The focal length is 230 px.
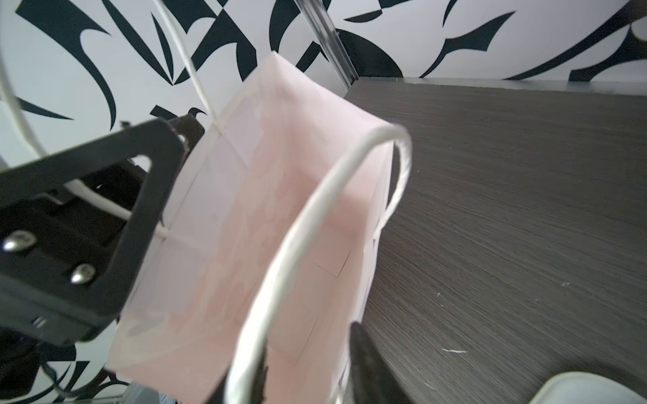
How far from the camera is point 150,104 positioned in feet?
1.371

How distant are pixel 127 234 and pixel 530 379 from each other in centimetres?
33.7

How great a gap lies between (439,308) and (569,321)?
0.352 feet

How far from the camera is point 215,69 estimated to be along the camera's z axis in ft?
1.486

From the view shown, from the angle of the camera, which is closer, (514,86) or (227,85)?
(514,86)

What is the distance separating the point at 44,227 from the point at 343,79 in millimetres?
642

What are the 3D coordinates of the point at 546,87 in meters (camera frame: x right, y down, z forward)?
(0.337, -0.155, 0.321)

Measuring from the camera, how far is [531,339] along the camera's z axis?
22.0 centimetres

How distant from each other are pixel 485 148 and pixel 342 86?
0.418 meters

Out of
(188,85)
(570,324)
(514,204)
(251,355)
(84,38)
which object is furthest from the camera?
(188,85)

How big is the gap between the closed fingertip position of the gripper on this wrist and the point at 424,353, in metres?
0.246

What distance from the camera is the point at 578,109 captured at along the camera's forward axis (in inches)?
10.81

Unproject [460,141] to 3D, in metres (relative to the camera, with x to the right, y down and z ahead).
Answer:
(0.230, -0.088, 0.343)

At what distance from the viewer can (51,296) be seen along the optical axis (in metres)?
0.085

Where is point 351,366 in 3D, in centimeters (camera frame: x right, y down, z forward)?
(1.5, 5.2, 7.8)

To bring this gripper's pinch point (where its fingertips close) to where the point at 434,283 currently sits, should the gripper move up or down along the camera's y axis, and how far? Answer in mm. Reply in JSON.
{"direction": "down", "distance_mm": 45}

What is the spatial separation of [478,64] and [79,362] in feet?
3.241

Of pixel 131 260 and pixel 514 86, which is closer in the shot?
pixel 131 260

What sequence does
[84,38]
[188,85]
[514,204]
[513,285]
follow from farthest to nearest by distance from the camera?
[188,85], [84,38], [514,204], [513,285]

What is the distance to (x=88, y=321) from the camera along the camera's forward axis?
0.094 meters

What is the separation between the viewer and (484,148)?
0.319 meters

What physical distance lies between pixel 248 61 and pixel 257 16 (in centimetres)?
8.1

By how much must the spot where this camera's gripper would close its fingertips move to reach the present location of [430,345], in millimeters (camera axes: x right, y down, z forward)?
(143, 105, 170)

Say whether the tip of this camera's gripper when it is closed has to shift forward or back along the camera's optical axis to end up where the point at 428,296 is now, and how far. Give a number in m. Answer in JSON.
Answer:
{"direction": "forward", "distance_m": 0.191}

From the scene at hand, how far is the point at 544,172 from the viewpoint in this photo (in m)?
0.268

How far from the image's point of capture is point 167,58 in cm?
40.7
